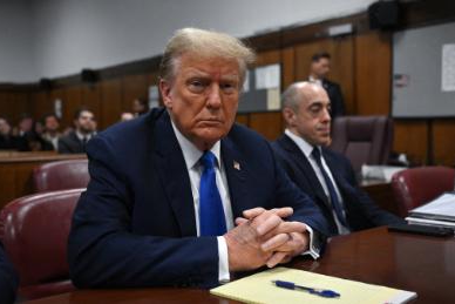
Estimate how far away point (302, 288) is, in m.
1.07
